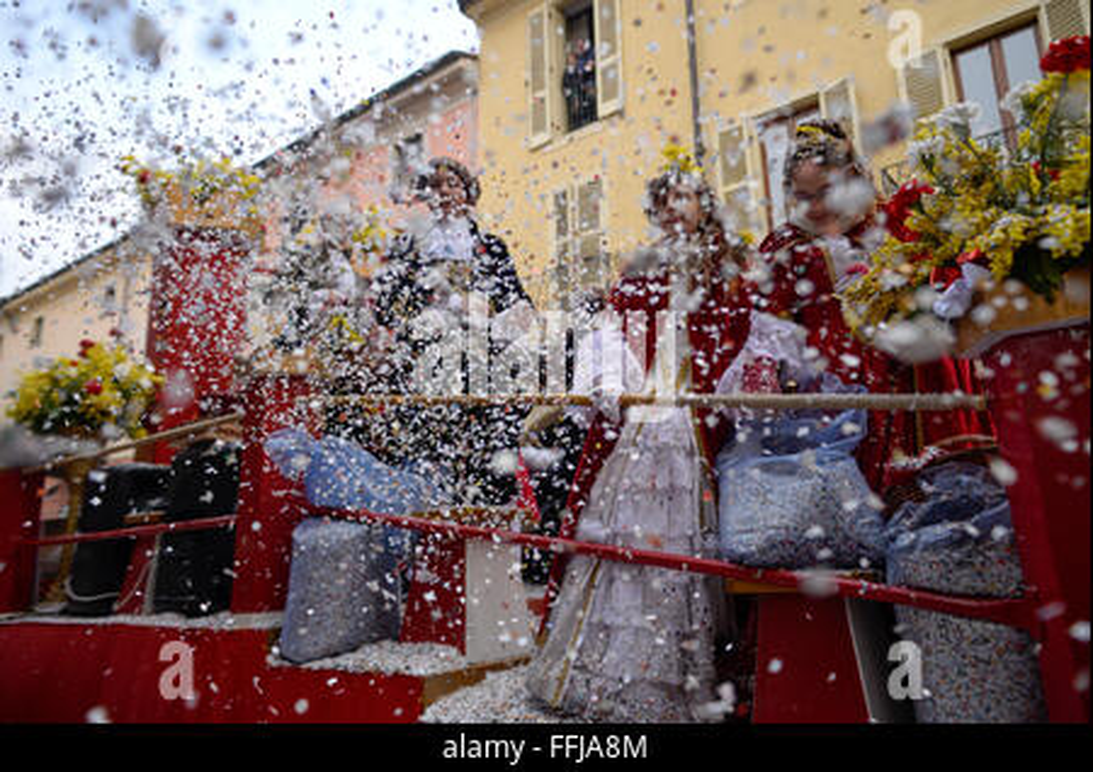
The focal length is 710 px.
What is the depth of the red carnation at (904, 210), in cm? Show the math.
Edge pixels: (915, 179), (897, 239)
Real size ≈ 17.4 cm
Size in pixels = sqrt((915 - 897)^2 + (239 - 179)^2) = 63 px
Depth = focal length * real size / size in pixels = 710 * 17.4 / 63 = 196.1 cm
